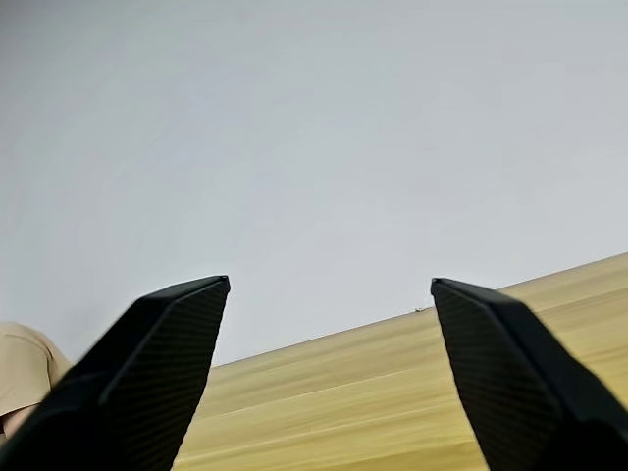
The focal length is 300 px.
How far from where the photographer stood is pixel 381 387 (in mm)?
419

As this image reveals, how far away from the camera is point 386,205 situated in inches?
27.17

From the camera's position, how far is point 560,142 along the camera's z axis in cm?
59.8

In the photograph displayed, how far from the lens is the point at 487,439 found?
0.07 meters

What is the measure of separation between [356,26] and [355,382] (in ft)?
2.37

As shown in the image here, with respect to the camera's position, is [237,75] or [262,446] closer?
[262,446]

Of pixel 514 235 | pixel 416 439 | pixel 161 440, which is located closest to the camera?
pixel 161 440

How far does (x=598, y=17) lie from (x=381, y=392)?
31.94 inches

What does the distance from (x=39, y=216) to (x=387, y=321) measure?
1.04 m

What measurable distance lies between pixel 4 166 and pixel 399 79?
1.15 meters

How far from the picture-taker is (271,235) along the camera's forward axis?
0.76 metres

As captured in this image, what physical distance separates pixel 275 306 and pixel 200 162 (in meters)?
0.42

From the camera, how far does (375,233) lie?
2.307ft

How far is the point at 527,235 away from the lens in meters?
0.63

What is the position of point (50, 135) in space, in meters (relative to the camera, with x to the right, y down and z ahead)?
(-0.761, -0.340, 0.837)

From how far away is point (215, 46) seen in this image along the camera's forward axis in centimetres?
71.9

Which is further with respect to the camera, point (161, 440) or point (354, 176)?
point (354, 176)

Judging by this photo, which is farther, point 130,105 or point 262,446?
point 130,105

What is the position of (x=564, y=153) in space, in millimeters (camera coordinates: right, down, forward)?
(497, -207, 600)

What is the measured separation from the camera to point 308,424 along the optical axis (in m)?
0.38

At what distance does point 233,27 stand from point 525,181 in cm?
74.7

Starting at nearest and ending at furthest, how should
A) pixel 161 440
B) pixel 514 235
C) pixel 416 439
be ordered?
pixel 161 440, pixel 416 439, pixel 514 235

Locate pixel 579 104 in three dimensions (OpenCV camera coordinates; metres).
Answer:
(0.517, -0.300, 0.583)
